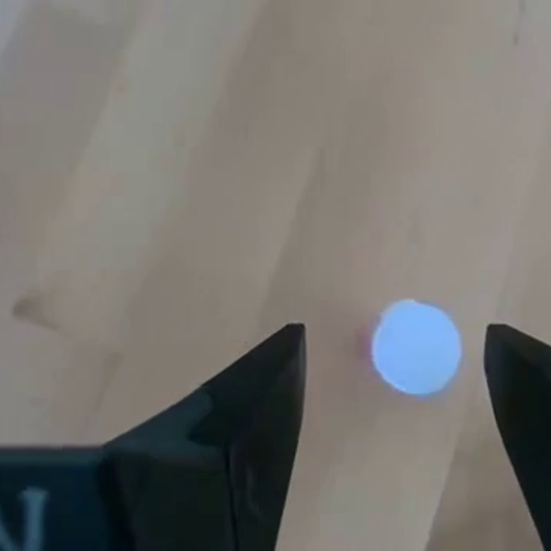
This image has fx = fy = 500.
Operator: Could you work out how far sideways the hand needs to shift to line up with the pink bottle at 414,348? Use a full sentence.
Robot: The lateral move that lines the hand up with the pink bottle at 414,348 is 10 millimetres right.
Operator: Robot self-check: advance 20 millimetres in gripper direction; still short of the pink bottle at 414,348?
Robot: Yes.
